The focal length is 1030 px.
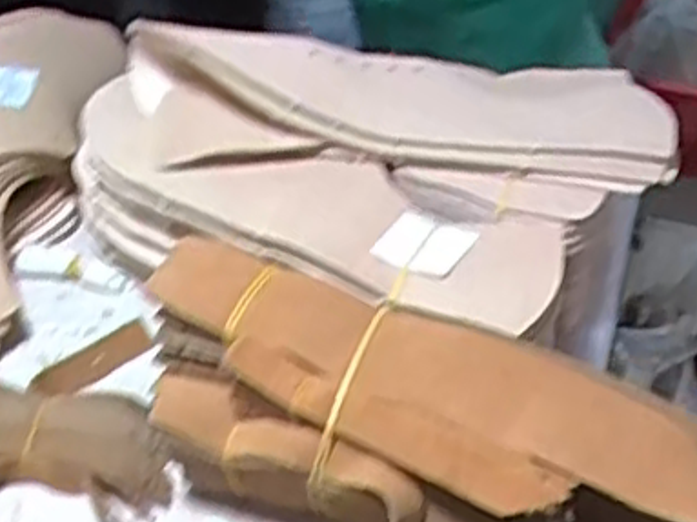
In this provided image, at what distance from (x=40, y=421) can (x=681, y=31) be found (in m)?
1.958

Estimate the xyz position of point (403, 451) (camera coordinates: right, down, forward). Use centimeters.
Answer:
(1.9, 6.6, 35.3)

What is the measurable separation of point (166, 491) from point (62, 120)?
24.0 cm

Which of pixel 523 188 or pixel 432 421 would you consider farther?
pixel 523 188

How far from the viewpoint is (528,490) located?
333mm

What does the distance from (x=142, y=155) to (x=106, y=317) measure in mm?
84

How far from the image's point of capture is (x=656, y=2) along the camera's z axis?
209.2cm

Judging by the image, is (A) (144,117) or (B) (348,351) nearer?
(B) (348,351)

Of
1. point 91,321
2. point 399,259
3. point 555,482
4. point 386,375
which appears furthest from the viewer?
point 91,321

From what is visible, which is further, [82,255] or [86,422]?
[82,255]

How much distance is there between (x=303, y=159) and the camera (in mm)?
480

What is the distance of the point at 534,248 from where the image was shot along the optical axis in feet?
1.401

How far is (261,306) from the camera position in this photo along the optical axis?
391 millimetres

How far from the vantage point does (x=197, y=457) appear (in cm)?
38.9

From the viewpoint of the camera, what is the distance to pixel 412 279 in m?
0.419

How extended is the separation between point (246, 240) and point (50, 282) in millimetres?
138

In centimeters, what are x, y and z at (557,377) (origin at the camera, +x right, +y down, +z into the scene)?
(7.3, 4.1, 36.1)

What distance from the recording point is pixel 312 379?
373 mm

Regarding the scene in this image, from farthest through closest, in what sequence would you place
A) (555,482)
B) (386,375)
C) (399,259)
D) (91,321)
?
(91,321) → (399,259) → (386,375) → (555,482)

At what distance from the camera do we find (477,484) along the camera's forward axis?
335mm

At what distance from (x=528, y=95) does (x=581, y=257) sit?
4.00 inches

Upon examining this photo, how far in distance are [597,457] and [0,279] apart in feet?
0.991

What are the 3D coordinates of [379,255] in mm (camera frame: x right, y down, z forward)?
(13, -2, 433)
